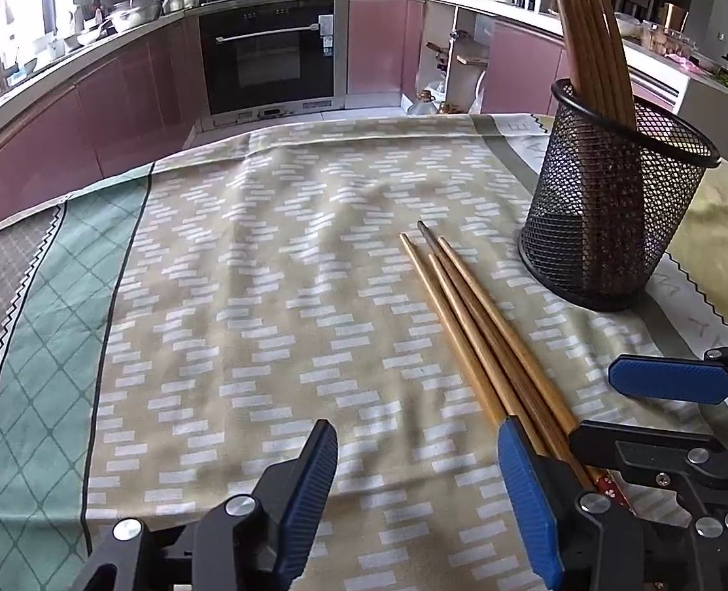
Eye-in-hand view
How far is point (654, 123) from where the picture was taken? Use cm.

16.6

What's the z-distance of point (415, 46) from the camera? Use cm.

194.8

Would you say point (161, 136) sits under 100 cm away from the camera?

no

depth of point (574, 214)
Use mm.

166

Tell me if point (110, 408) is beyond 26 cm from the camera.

no

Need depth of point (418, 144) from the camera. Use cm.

30.5

